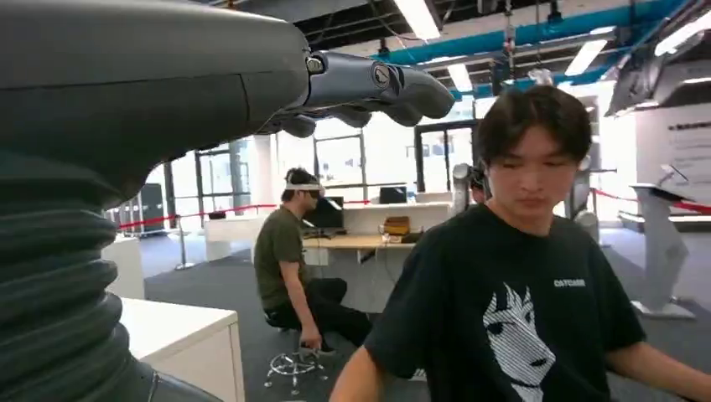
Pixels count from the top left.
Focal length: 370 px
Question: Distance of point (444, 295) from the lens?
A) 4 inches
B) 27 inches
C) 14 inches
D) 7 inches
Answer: B

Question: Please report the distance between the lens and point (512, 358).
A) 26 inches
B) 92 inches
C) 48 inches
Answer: A

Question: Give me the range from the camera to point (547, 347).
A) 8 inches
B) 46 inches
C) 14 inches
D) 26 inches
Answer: D

